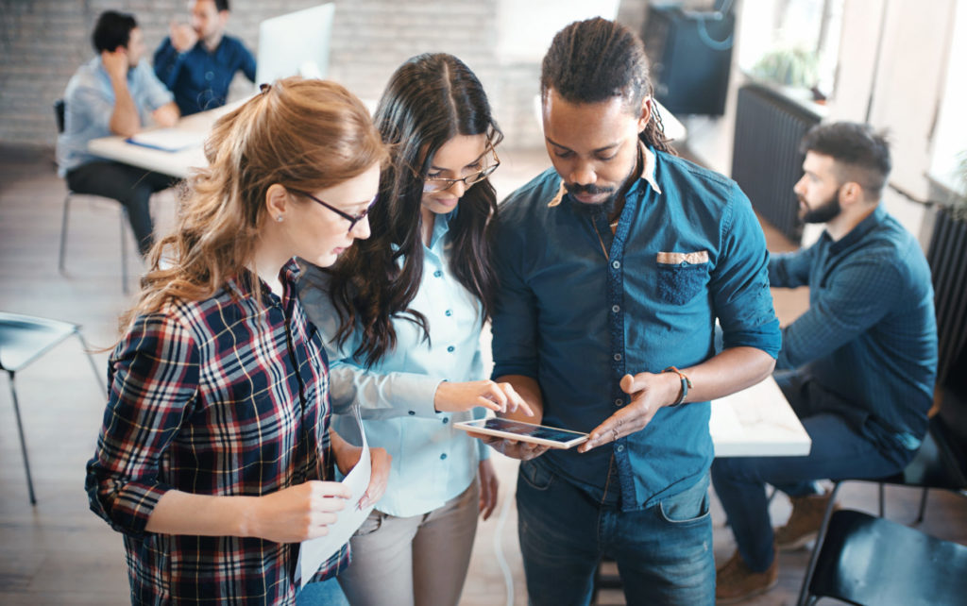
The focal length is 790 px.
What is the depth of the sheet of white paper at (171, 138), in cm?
372.5
